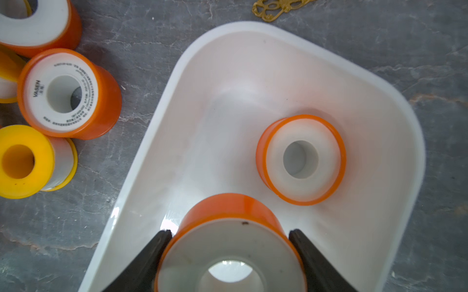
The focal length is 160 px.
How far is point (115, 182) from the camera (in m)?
0.162
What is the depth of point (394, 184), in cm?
10.6
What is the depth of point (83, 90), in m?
0.142
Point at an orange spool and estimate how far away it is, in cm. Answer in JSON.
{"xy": [59, 71], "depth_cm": 14.2}
